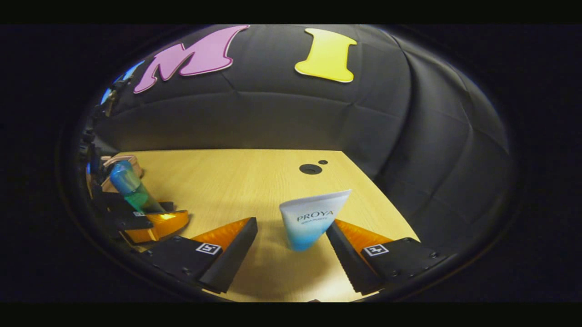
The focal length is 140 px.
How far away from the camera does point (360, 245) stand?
0.080m

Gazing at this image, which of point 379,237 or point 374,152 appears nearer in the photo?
point 379,237

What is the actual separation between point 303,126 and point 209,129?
290mm

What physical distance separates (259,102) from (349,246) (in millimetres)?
380

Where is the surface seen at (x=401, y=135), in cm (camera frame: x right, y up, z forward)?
(47.8, 19.2, 41.3)

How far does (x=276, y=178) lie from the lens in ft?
1.026

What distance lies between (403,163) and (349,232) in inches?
21.94

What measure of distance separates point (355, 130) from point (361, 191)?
0.812ft

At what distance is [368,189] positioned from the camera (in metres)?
0.297

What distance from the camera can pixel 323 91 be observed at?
297 mm

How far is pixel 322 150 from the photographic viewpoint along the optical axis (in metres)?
0.481

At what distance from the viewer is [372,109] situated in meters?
0.336

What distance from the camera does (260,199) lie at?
0.812 feet

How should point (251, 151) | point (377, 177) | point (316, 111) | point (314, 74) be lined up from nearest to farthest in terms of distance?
point (314, 74) → point (316, 111) → point (251, 151) → point (377, 177)

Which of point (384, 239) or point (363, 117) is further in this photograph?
point (363, 117)

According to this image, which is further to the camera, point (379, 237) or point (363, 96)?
point (363, 96)

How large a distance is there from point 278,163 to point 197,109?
0.321 meters

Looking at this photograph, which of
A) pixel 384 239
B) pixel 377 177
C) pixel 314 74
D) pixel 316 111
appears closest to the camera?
pixel 384 239

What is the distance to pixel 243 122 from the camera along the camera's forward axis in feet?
1.148

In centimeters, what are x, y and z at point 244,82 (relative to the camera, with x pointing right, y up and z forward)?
(-11.8, 26.5, 25.3)

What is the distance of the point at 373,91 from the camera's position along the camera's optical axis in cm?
28.4

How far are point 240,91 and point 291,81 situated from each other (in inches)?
5.26

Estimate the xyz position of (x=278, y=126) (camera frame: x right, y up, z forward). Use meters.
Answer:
(-0.038, 0.157, 0.376)
